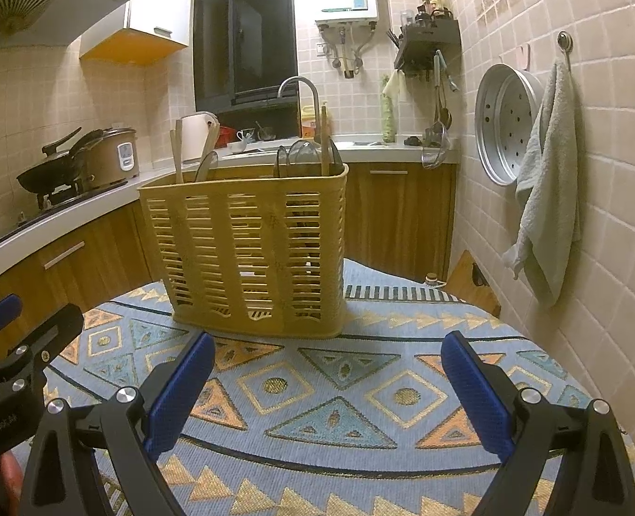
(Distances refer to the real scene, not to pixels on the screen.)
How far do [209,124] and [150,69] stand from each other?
66.7 centimetres

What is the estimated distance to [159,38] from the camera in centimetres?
94.1

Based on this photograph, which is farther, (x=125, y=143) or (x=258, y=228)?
(x=125, y=143)

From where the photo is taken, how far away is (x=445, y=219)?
3.522 feet

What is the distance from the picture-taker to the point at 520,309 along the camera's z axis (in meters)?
0.53

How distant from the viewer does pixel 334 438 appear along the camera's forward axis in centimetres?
16.6

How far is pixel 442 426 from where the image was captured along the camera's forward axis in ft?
0.54

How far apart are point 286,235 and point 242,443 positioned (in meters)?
0.16

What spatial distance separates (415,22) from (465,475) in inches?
45.67

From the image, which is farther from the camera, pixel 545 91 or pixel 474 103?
pixel 474 103

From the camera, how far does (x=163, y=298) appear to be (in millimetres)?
323

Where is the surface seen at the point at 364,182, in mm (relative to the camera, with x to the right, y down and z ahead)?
(175, -287, 1064)

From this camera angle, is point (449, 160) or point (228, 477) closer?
point (228, 477)

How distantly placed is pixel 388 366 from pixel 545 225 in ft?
1.08

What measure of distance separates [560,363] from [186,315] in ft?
1.88

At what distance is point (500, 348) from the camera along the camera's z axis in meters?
0.22

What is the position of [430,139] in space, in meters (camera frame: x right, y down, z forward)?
(0.457, -0.488, 1.050)

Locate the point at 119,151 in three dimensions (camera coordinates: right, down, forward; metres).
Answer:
(-0.853, -0.453, 0.965)

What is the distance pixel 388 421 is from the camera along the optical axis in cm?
17.4

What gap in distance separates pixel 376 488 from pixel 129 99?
1842 millimetres

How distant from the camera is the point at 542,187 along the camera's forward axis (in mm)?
315

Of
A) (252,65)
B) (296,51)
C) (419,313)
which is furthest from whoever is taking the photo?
(252,65)

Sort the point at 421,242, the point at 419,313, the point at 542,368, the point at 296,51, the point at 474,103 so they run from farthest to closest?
1. the point at 296,51
2. the point at 421,242
3. the point at 474,103
4. the point at 419,313
5. the point at 542,368
